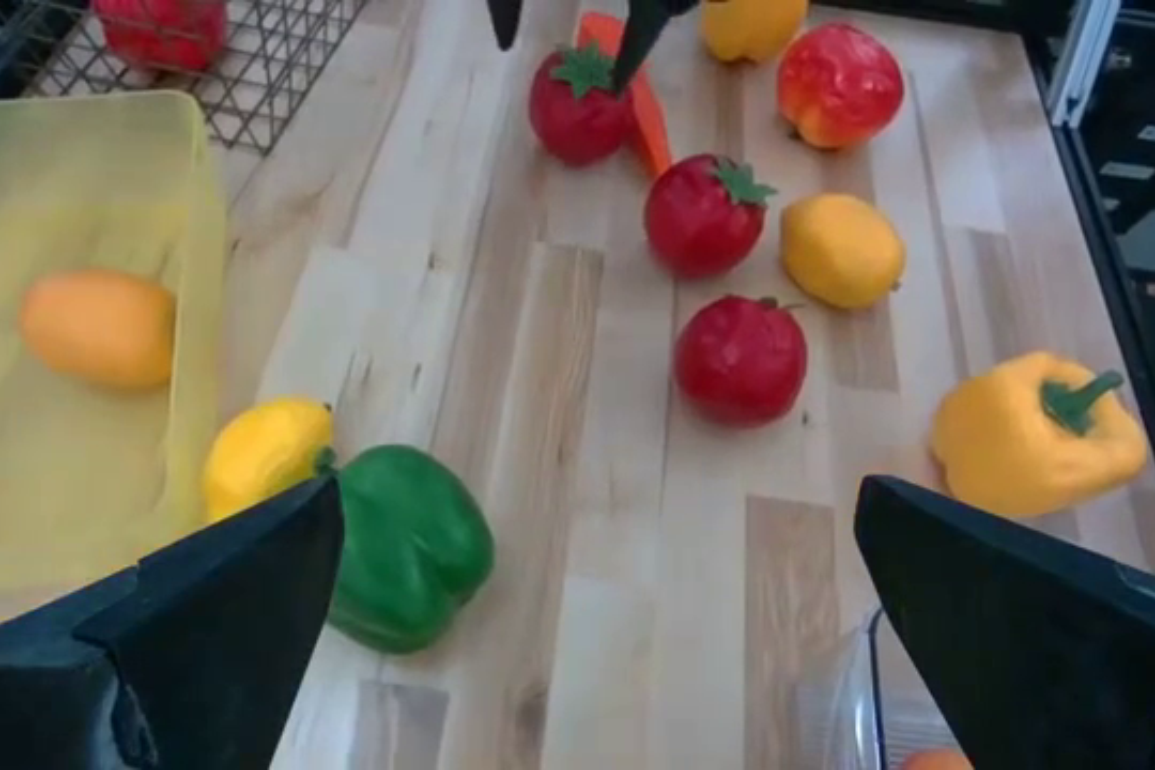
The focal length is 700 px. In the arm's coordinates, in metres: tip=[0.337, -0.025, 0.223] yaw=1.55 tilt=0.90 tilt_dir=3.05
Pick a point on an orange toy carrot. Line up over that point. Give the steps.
Orange toy carrot: at (651, 150)
Where the gripper would land: (518, 706)
Error right in the picture ≈ 0.079 m
Error up in the picture ≈ 0.328 m
Picture right, in the arm's axes = (cos(yaw), sin(yaw)) = (cos(1.55), sin(1.55)) = (0.021, 1.000)
Picture up, in the arm's axes = (-sin(yaw), cos(yaw)) = (-1.000, 0.021)
Move = error right * picture right + error up * picture up = 0.079 * (0.021, 1.000) + 0.328 * (-1.000, 0.021) = (-0.326, 0.086) m
New position = tip + move = (0.337, -0.025) + (-0.326, 0.086) = (0.011, 0.061) m
Distance to move = sqrt((-0.326)^2 + 0.086^2) = 0.337 m
Lined up before the move (within 0.02 m)? 0.337 >= 0.02, so no
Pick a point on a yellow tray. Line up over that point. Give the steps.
Yellow tray: at (24, 469)
Where the gripper would land: (518, 706)
Error right in the picture ≈ -0.247 m
Error up in the picture ≈ 0.105 m
Picture right, in the arm's axes = (cos(yaw), sin(yaw)) = (cos(1.55), sin(1.55)) = (0.021, 1.000)
Picture up, in the arm's axes = (-sin(yaw), cos(yaw)) = (-1.000, 0.021)
Move = error right * picture right + error up * picture up = -0.247 * (0.021, 1.000) + 0.105 * (-1.000, 0.021) = (-0.110, -0.245) m
New position = tip + move = (0.337, -0.025) + (-0.110, -0.245) = (0.227, -0.270) m
Distance to move = sqrt((-0.110)^2 + (-0.245)^2) = 0.269 m
Lined up before the move (within 0.02 m)? 0.269 >= 0.02, so no
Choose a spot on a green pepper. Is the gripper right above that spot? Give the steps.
Green pepper: at (418, 535)
Where the gripper would land: (518, 706)
Error right in the picture ≈ -0.044 m
Error up in the picture ≈ 0.053 m
Picture right, in the arm's axes = (cos(yaw), sin(yaw)) = (cos(1.55), sin(1.55)) = (0.021, 1.000)
Picture up, in the arm's axes = (-sin(yaw), cos(yaw)) = (-1.000, 0.021)
Move = error right * picture right + error up * picture up = -0.044 * (0.021, 1.000) + 0.053 * (-1.000, 0.021) = (-0.054, -0.043) m
New position = tip + move = (0.337, -0.025) + (-0.054, -0.043) = (0.283, -0.068) m
Distance to move = sqrt((-0.054)^2 + (-0.043)^2) = 0.069 m
Lined up (within 0.02 m)? 0.069 >= 0.02, so no
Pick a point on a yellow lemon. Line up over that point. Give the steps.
Yellow lemon: at (841, 242)
Where the gripper would land: (518, 706)
Error right in the picture ≈ 0.172 m
Error up in the picture ≈ 0.230 m
Picture right, in the arm's axes = (cos(yaw), sin(yaw)) = (cos(1.55), sin(1.55)) = (0.021, 1.000)
Picture up, in the arm's axes = (-sin(yaw), cos(yaw)) = (-1.000, 0.021)
Move = error right * picture right + error up * picture up = 0.172 * (0.021, 1.000) + 0.230 * (-1.000, 0.021) = (-0.226, 0.177) m
New position = tip + move = (0.337, -0.025) + (-0.226, 0.177) = (0.111, 0.152) m
Distance to move = sqrt((-0.226)^2 + 0.177^2) = 0.287 m
Lined up before the move (within 0.02 m)? 0.287 >= 0.02, so no
